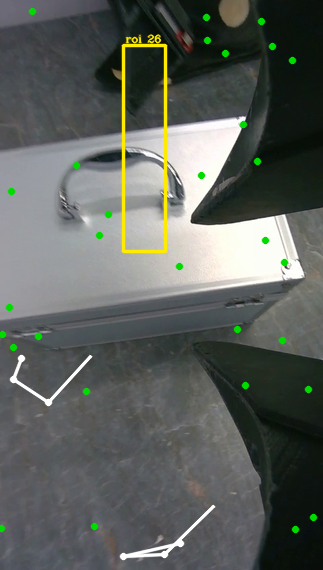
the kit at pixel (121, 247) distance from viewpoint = 22 centimetres
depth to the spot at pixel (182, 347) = 35 centimetres
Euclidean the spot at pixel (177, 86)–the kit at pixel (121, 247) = 42 centimetres
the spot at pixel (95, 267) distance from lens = 22 centimetres
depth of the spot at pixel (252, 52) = 50 centimetres
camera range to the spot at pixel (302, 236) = 39 centimetres
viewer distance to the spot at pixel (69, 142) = 26 centimetres
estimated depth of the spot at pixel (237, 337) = 35 centimetres
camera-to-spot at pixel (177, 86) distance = 50 centimetres
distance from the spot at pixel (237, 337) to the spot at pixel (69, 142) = 27 centimetres
